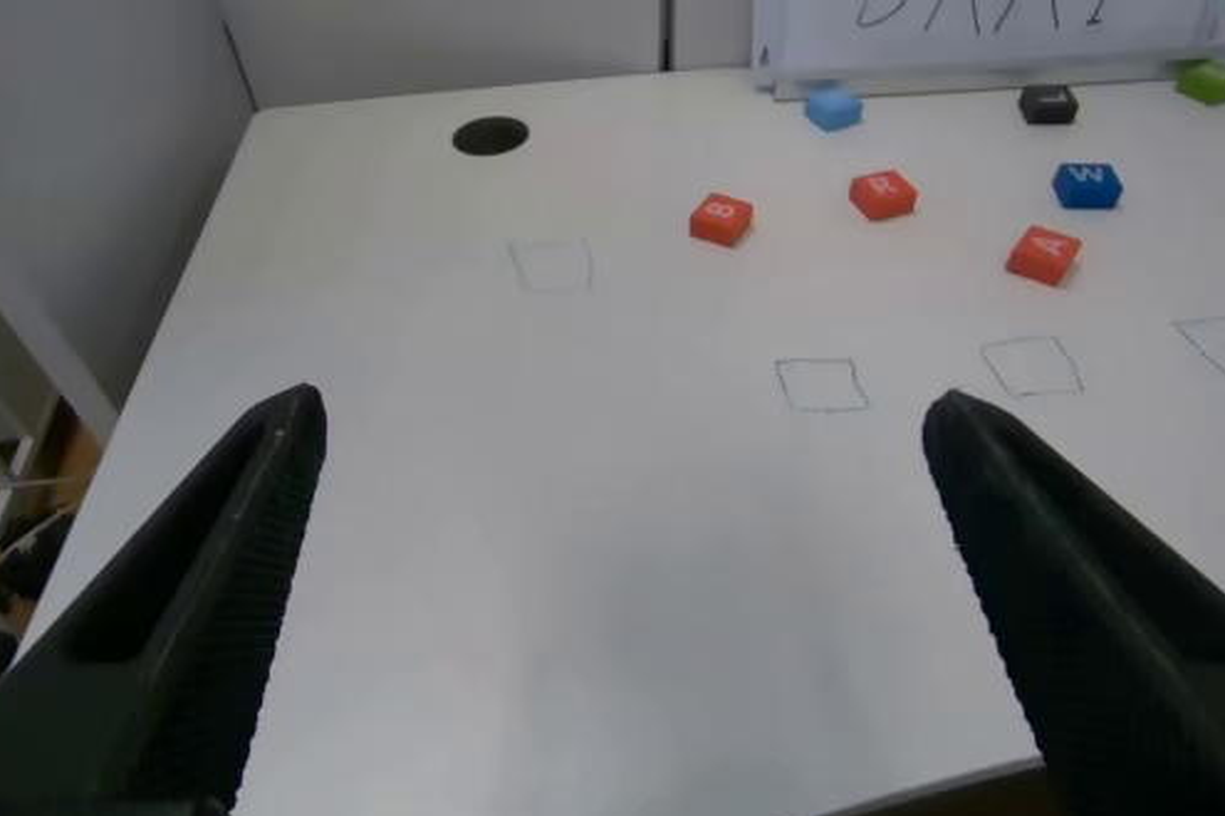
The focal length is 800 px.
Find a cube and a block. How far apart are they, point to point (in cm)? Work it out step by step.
Cube: pixel (1085, 184), depth: about 49.3 cm
Block: pixel (882, 194), depth: about 50.0 cm
Difference across the image: about 12.5 cm
Depth difference = 50.0 - 49.3 = 0.7 cm
Straight-line distance = sqrt(difference across the image^2 + depth difference^2) = sqrt(12.5^2 + 0.7^2) = 12.5 cm
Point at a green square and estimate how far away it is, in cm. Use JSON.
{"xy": [1211, 82], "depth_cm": 56.5}
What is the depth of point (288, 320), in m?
0.49
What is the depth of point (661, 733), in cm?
30.4
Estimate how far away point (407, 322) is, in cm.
47.7
